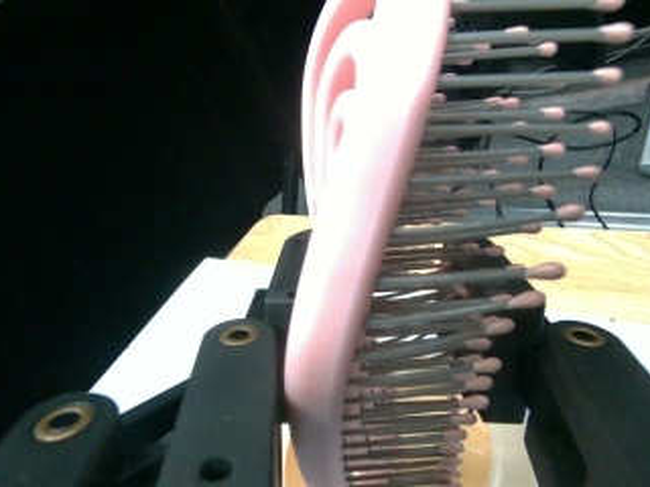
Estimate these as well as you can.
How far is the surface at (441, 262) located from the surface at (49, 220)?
around 1.08 metres
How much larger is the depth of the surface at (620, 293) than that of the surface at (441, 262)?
around 0.21 metres
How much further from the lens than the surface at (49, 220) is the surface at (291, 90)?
around 0.36 metres
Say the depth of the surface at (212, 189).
around 1.29 metres
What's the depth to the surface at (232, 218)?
around 1.36 metres
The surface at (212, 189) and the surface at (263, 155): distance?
around 0.23 metres
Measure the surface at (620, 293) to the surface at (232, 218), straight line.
around 1.18 metres
